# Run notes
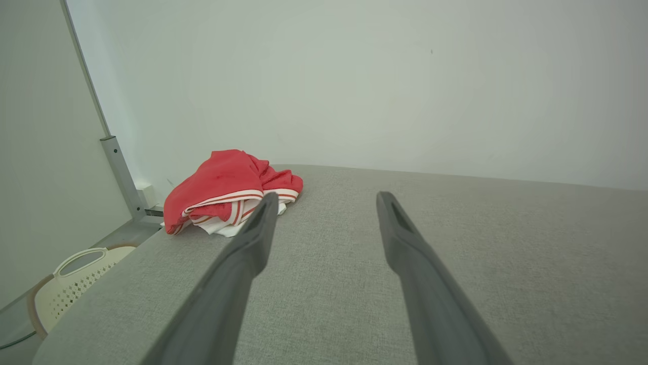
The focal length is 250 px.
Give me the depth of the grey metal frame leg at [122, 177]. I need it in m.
0.859 meters.
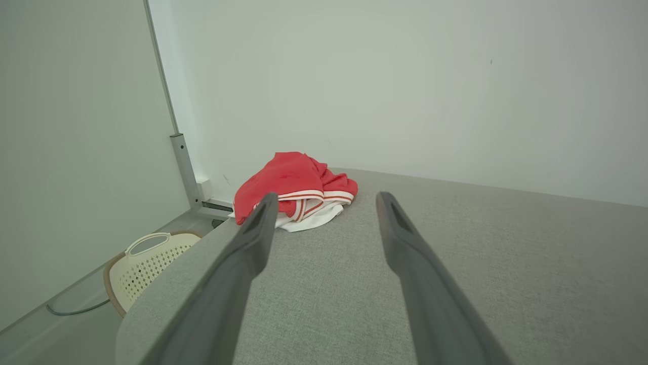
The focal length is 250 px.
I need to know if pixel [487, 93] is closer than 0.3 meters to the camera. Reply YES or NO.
NO.
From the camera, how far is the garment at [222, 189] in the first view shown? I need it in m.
Its depth is about 0.349 meters.
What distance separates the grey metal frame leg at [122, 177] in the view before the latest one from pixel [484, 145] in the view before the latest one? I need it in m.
Looks like 1.168 meters.
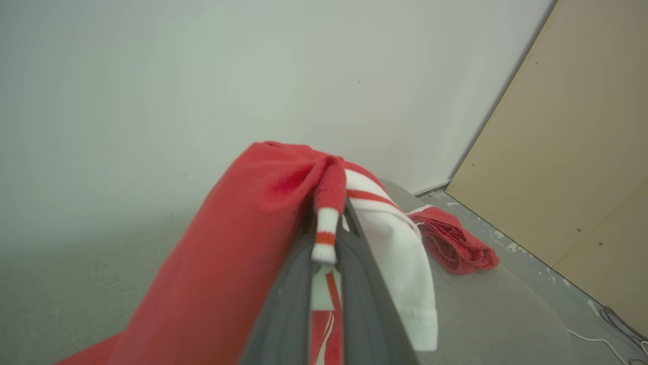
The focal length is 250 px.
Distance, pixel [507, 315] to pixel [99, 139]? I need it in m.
Approximately 0.701 meters.
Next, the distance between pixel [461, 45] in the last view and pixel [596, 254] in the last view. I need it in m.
Just about 0.988 meters.
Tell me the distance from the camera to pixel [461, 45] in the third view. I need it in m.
Somewhere near 0.741 meters.
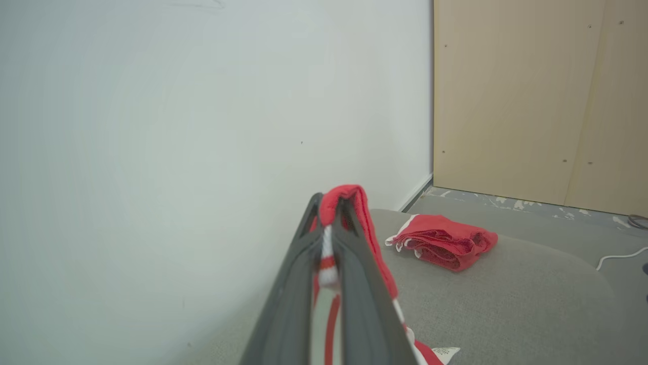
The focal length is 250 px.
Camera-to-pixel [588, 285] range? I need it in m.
Estimated at 0.378 meters.
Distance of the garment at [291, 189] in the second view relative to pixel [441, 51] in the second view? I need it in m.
I'd say 0.514 meters.
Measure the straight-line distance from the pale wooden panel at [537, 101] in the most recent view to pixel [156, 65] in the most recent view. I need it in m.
Just about 1.291 meters.
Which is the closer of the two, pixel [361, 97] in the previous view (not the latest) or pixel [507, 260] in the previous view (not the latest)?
Pixel [361, 97] in the previous view (not the latest).
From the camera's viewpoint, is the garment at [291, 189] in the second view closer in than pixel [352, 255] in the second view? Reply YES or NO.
NO.
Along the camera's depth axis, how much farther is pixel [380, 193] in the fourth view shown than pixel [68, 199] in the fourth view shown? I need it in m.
Roughly 0.657 meters.
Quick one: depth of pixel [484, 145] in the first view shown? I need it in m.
Approximately 0.621 meters.
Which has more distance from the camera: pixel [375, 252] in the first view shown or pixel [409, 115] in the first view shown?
Pixel [409, 115] in the first view shown sits farther back.
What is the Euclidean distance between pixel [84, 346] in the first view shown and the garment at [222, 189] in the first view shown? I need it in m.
roughly 0.220 meters
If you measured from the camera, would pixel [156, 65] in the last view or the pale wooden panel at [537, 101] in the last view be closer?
It looks like pixel [156, 65] in the last view is nearer.
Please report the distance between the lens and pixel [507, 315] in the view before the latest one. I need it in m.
About 0.393 meters.
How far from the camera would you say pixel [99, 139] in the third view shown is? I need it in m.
It's 0.352 meters away.
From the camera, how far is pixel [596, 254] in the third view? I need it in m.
Roughly 0.921 meters from the viewpoint.
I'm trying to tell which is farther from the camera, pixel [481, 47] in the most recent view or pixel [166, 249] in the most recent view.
That would be pixel [481, 47] in the most recent view.
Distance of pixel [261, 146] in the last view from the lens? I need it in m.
Close to 0.565 meters.
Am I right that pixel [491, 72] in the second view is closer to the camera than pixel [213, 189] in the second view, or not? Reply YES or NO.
YES.
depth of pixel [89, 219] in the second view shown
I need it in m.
It's 0.699 meters away.
